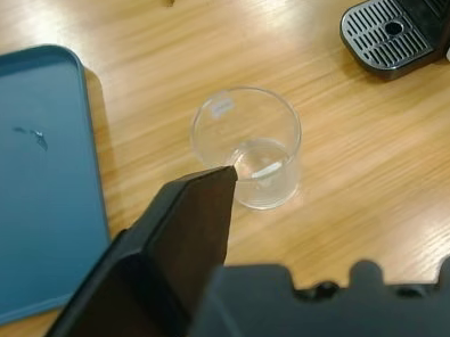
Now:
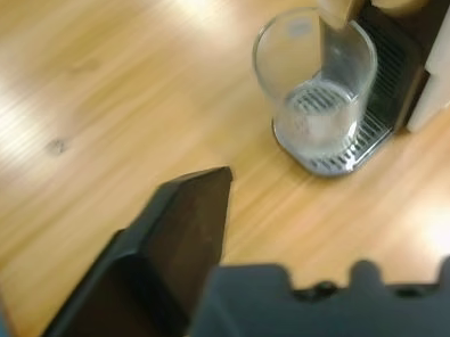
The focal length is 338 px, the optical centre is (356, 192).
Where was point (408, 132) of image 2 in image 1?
[446, 61]
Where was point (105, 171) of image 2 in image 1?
[200, 28]
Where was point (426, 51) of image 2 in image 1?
out of view
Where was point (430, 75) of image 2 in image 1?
out of view
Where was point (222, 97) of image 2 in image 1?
[303, 0]
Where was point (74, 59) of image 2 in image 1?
out of view
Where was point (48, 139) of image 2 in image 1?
out of view
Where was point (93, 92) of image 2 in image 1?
out of view
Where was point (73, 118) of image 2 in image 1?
out of view
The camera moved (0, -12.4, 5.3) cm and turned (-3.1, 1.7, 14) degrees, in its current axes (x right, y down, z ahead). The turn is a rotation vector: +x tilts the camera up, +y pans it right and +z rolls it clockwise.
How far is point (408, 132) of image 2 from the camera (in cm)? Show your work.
Match in image 1: (446, 61)
Lens distortion: small
With the camera's turn undone = (446, 61) rotated by (3.1, -1.7, -14) degrees = (400, 23)
Parallax in y = 23 - 132 = -109 px
Pixels from centre = 23 - 192 = -169 px
Depth = (focal length · move down - pixels from centre · move ahead) / parallax = (338 · (-12.4) - (-169) · 5.3) / (-109) = (-4191.2 - (-895.7)) / (-109) = -3295.5 / (-109) = 30.2 cm
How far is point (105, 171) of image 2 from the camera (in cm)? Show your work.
Match in image 1: (200, 28)
Lens distortion: small
With the camera's turn undone = (200, 28) rotated by (3.1, -1.7, -14) degrees = (145, 48)
Parallax in y = 48 - 171 = -123 px
Pixels from centre = 48 - 192 = -144 px
Depth = (focal length · move down - pixels from centre · move ahead) / parallax = (338 · (-12.4) - (-144) · 5.3) / (-123) = (-4191.2 - (-763.2)) / (-123) = -3428 / (-123) = 27.9 cm
